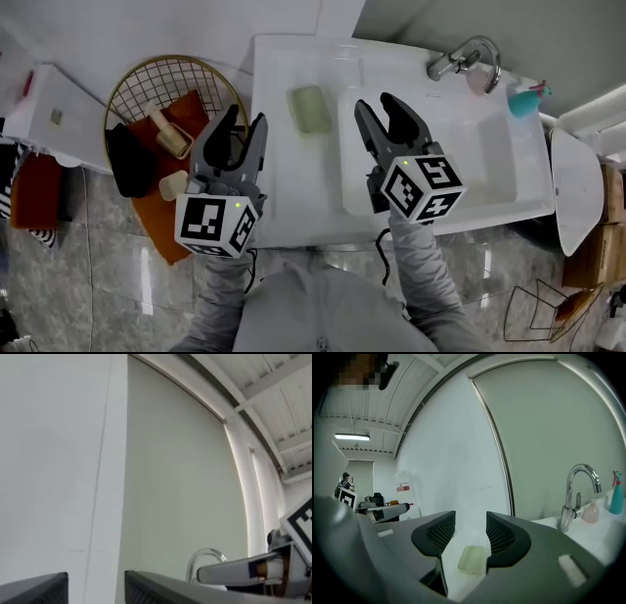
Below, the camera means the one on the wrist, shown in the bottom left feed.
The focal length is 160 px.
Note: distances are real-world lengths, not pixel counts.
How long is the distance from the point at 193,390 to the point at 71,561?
6.266 feet

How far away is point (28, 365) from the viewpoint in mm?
415

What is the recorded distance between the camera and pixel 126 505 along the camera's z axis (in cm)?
67.5

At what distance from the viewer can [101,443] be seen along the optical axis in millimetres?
515

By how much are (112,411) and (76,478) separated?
33.9 cm

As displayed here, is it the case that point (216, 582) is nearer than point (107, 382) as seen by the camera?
Yes

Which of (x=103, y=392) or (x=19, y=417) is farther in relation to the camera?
(x=103, y=392)

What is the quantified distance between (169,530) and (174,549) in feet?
0.343

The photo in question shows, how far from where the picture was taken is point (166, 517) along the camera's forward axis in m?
0.830

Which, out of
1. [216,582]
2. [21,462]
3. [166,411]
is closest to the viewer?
[216,582]

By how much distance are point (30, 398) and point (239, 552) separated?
5.886 feet

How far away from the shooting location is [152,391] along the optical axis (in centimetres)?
118.8

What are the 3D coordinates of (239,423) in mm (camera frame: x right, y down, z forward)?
(1058, -684, 2021)

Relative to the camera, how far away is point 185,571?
82.1cm

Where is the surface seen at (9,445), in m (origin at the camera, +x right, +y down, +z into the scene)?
(-0.370, -0.104, 0.302)

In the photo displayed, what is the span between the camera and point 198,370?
5.551 ft

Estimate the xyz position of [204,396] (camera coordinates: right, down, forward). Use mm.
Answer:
(574, -909, 1785)

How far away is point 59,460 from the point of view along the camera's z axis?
0.392 meters

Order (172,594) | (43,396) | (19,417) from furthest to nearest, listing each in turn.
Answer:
(43,396), (19,417), (172,594)

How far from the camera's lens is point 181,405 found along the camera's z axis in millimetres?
1431

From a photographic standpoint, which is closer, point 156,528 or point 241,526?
point 156,528

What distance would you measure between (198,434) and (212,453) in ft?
0.750

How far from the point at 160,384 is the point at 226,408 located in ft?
3.437
